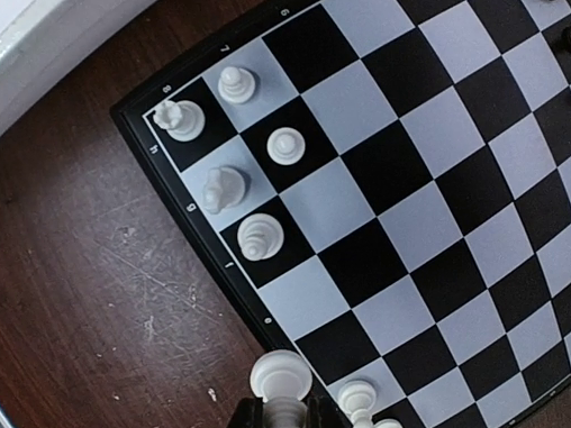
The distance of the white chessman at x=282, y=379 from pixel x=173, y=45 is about 6.2 inches.
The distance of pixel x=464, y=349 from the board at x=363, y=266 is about 2.9 inches.
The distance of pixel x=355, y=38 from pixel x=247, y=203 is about 3.5 inches.
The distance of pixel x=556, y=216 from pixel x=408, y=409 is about 5.1 inches.
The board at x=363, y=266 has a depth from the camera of 6.7 inches.
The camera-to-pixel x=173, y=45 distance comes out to 6.8 inches.
